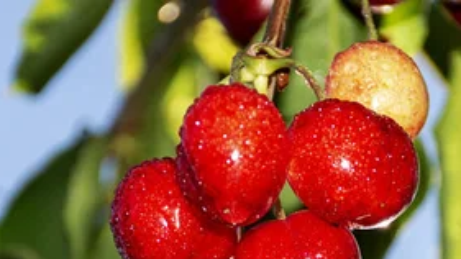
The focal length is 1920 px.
Q: Please work out how wide the red cherry near (233, 153) is. (Unit: cm)
A: 2.2
Q: Report the depth value at the red cherry near (233, 153). (Unit: cm)
A: 29.7
